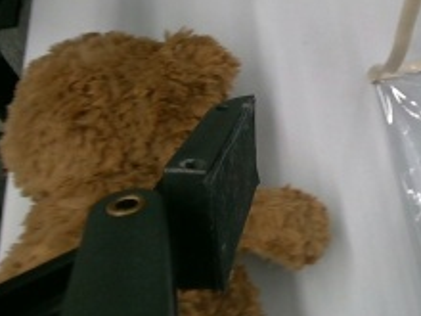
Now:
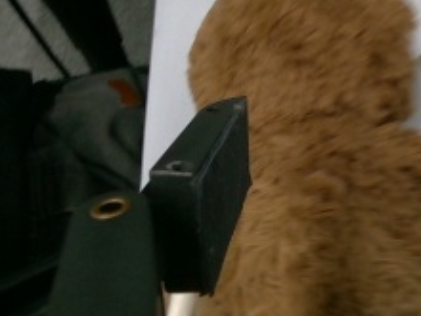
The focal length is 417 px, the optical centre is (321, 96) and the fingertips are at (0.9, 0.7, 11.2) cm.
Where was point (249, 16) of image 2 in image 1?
[41, 87]
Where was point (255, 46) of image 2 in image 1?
[44, 116]
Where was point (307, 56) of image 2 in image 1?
[89, 122]
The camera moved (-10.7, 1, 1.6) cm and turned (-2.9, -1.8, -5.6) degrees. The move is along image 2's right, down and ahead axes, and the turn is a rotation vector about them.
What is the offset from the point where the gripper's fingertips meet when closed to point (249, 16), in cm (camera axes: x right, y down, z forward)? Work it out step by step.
Same point in image 1: (41, 87)
Lens distortion: small
Corrected for the turn = (41, 87) rotated by (2.9, 1.8, 5.6) degrees = (62, 40)
Shift in x = 62 − 249 = -187 px
Pixels from centre = 62 − 321 = -259 px
Depth = (focal length × move right − pixels from centre × move ahead) / shift = (417 × (-10.7) − (-259) × 1.6) / (-187) = (-4461.9 − (-414.4)) / (-187) = -4047.5 / (-187) = 21.6 cm
Right of the camera = (x − centre x) × depth / focal length = (249 − 321) × 21.6 / 417 = -3.7 cm
Down from the camera = (y − centre y) × depth / focal length = (16 − 96) × 21.6 / 417 = -4.1 cm
From the fingertips = (right, down, depth) − fingertips = (-3.7, -4.1, 21.6) − (0.9, 0.7, 11.2) = (-4.6, -4.8, 10.4) cm
Between the fingers? no
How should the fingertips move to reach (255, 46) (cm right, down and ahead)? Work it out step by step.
Same point in image 1: (44, 116)
Lens distortion: small
Corrected for the turn = (44, 116) rotated by (2.9, 1.8, 5.6) degrees = (63, 69)
Shift in x = 63 − 255 = -192 px
Pixels from centre = 63 − 321 = -258 px
Depth = (focal length × move right − pixels from centre × move ahead) / shift = (417 × (-10.7) − (-258) × 1.6) / (-192) = (-4461.9 − (-412.8)) / (-192) = -4049.1 / (-192) = 21.1 cm
Right of the camera = (x − centre x) × depth / focal length = (255 − 321) × 21.1 / 417 = -3.3 cm
Down from the camera = (y − centre y) × depth / focal length = (46 − 96) × 21.1 / 417 = -2.5 cm
From the fingertips = (right, down, depth) − fingertips = (-3.3, -2.5, 21.1) − (0.9, 0.7, 11.2) = (-4.2, -3.2, 9.9) cm
Between the fingers? no
